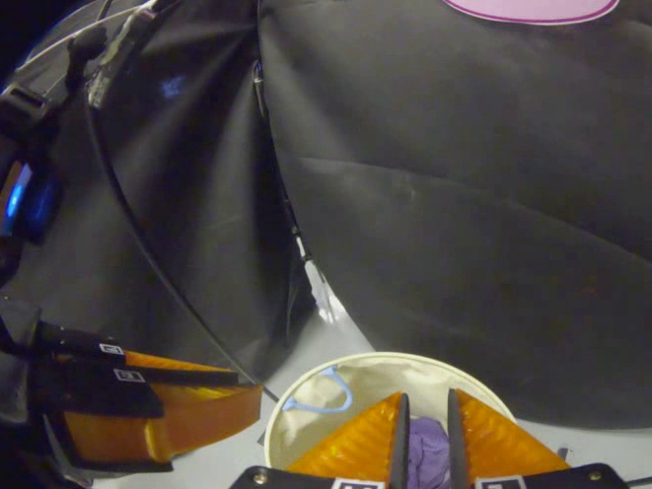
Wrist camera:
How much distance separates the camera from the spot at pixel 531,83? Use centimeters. Looks like 28.4 cm.
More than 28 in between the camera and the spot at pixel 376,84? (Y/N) N
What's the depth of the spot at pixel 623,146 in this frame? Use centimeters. Approximately 23.1 cm.
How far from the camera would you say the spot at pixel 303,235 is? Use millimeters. I'd say 841 mm.
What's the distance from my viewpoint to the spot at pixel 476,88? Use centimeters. 34.3 cm.
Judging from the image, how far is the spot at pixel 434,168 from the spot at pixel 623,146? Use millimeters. approx 285 mm
